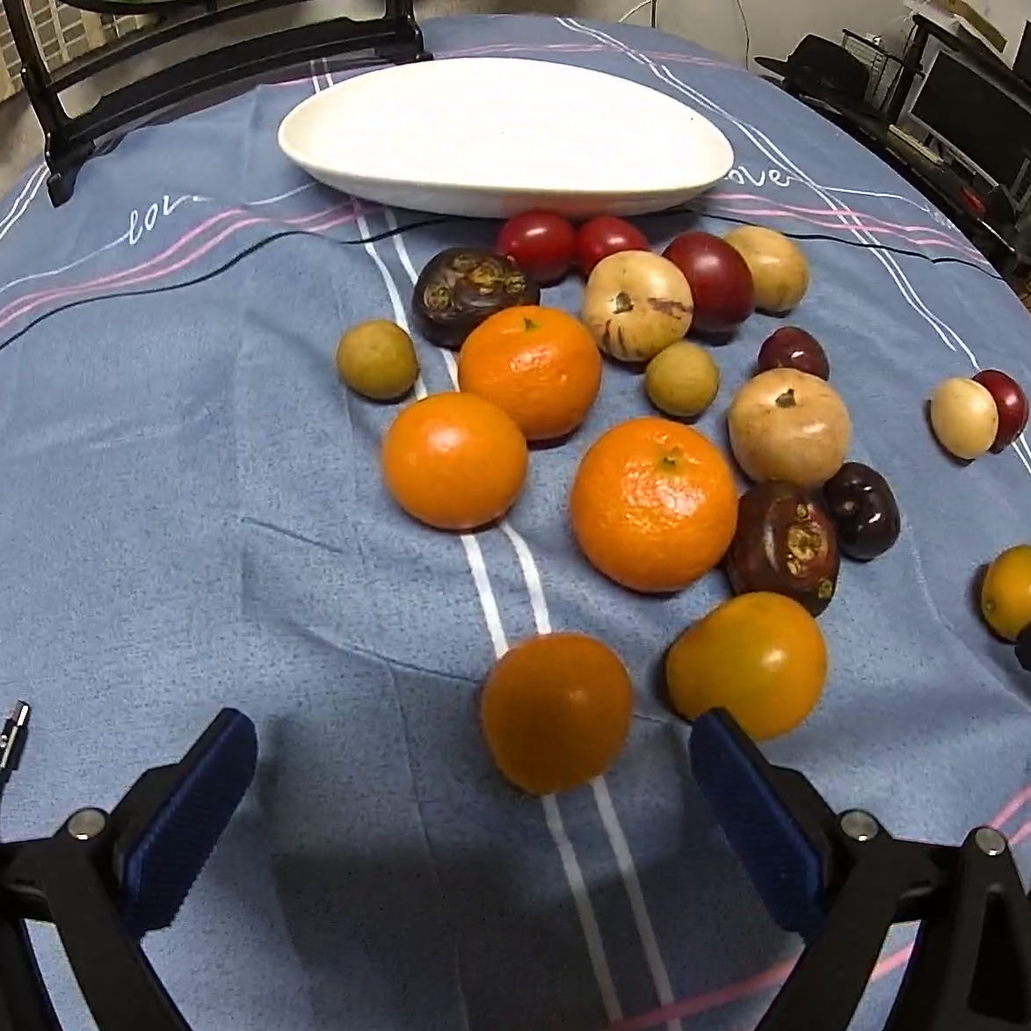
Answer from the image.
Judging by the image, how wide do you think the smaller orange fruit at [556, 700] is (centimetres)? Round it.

3cm

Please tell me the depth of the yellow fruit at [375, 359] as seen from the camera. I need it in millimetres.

161mm

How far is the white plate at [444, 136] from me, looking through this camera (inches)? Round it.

10in

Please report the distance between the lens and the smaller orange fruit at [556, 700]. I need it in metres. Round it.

0.11m

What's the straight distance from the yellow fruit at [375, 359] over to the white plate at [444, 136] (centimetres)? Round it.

21cm

